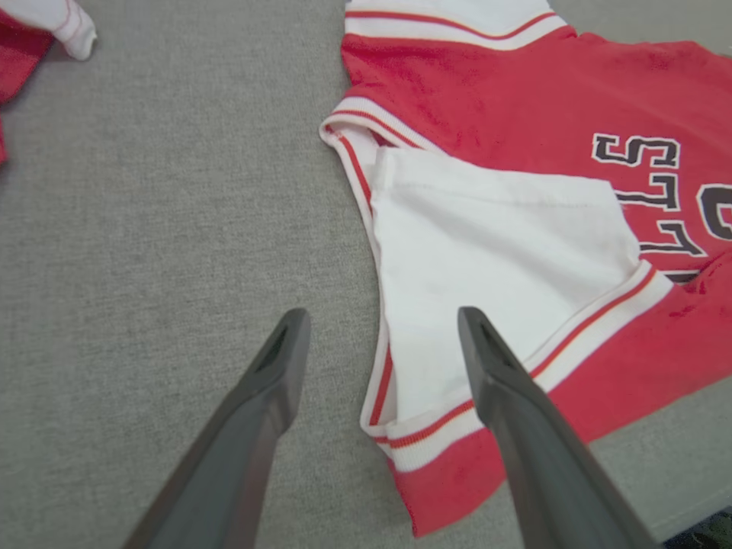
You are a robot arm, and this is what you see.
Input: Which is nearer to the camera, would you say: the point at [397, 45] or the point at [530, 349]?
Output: The point at [530, 349] is in front.
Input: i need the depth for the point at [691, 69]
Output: Somewhere near 26.2 cm.
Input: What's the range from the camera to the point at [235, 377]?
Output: Maybe 14.5 cm.
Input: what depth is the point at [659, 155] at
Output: The point at [659, 155] sits about 21.7 cm away.
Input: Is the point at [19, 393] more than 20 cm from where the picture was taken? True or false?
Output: False.
